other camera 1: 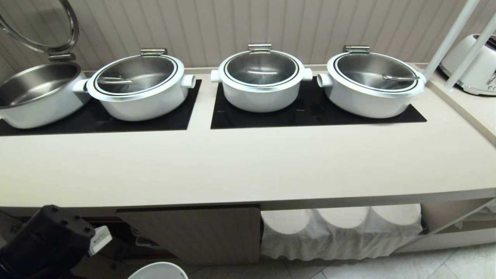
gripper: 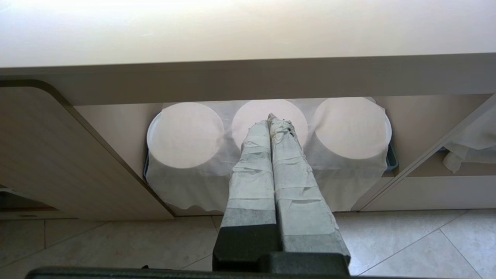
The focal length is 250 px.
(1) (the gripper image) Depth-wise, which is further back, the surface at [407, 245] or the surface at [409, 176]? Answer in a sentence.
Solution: It would be the surface at [407, 245].
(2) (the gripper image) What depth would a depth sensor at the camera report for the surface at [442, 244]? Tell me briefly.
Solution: Roughly 110.4 cm from the viewpoint.
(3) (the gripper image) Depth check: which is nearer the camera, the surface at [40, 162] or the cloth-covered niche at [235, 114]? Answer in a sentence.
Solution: The surface at [40, 162] is nearer.
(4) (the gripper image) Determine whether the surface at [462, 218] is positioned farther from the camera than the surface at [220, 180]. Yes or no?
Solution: yes
